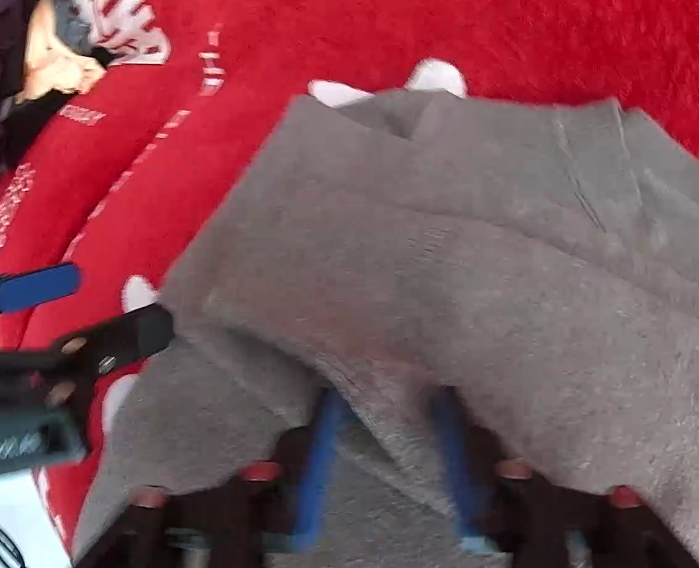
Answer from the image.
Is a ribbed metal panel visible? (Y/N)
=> N
